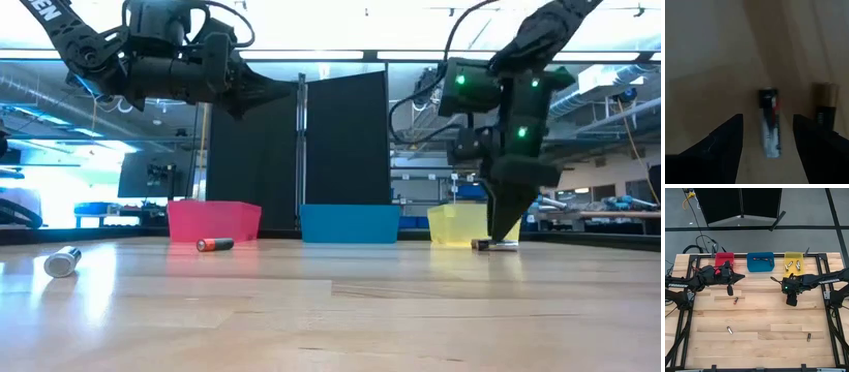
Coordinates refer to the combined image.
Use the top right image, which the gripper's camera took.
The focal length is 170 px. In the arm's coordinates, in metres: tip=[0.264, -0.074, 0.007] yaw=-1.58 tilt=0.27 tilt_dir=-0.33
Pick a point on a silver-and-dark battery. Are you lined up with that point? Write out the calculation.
Silver-and-dark battery: at (769, 122)
Spot straight below the gripper: (766, 117)
Gap right in the image ≈ 0.003 m
Gap up in the image ≈ -0.004 m
Image right, in the arm's axes = (cos(yaw), sin(yaw)) = (cos(-1.58), sin(-1.58)) = (-0.009, -1.000)
Image up, in the arm's axes = (-sin(yaw), cos(yaw)) = (1.000, -0.009)
Move = gap right · image right + gap up · image up = 0.003 · (-0.009, -1.000) + (-0.004) · (1.000, -0.009) = (-0.004, -0.003) m
New position = tip + move = (0.264, -0.074) + (-0.004, -0.003) = (0.260, -0.077) m
Distance to move = √((-0.004)² + (-0.003)²) = 0.005 m
Lined up (within 0.02 m)? 0.005 < 0.02, so yes
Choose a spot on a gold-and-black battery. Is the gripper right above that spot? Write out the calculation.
Gold-and-black battery: at (824, 110)
Spot straight below the gripper: (766, 117)
Gap right in the image ≈ 0.044 m
Gap up in the image ≈ 0.004 m
Image right, in the arm's axes = (cos(yaw), sin(yaw)) = (cos(-1.58), sin(-1.58)) = (-0.009, -1.000)
Image up, in the arm's axes = (-sin(yaw), cos(yaw)) = (1.000, -0.009)
Move = gap right · image right + gap up · image up = 0.044 · (-0.009, -1.000) + 0.004 · (1.000, -0.009) = (0.004, -0.044) m
New position = tip + move = (0.264, -0.074) + (0.004, -0.044) = (0.268, -0.118) m
Distance to move = √(0.004² + (-0.044)²) = 0.044 m
Lined up (within 0.02 m)? 0.044 ≥ 0.02, so no
